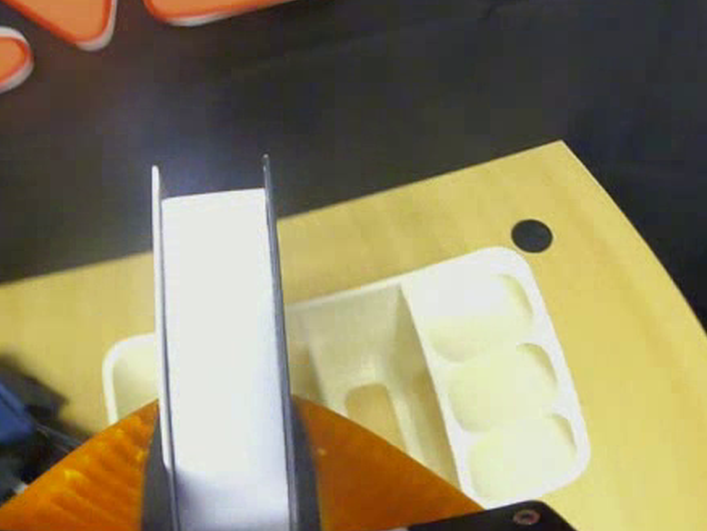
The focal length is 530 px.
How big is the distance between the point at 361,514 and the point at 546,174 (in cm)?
72.1

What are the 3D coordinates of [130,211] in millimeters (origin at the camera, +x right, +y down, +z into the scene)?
(-235, -62, 512)

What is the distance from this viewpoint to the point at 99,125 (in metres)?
0.38

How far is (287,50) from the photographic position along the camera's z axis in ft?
1.24

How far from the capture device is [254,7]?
0.33 metres

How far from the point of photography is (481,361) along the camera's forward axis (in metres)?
0.39

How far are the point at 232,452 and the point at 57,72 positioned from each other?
33.8 centimetres

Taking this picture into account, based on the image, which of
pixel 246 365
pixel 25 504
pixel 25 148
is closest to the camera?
pixel 25 504

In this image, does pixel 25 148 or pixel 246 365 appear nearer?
pixel 246 365

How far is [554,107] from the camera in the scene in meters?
0.60

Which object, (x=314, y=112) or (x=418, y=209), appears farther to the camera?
(x=418, y=209)

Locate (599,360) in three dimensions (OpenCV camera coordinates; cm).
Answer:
(29.1, 13.1, 55.0)

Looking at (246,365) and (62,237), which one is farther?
(62,237)

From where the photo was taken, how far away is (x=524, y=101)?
56.8cm

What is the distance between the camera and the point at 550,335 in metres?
0.38

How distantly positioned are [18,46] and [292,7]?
0.20 metres

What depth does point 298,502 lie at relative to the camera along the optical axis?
0.315 ft

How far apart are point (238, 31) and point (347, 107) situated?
0.492ft

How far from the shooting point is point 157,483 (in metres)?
0.10

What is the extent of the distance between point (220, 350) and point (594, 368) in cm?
53.7

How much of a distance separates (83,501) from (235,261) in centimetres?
7.8

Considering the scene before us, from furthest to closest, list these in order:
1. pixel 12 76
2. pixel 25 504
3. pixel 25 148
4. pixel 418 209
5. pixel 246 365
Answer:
pixel 418 209
pixel 25 148
pixel 12 76
pixel 246 365
pixel 25 504

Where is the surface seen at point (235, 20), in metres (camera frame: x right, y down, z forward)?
(-0.078, -0.200, 0.330)
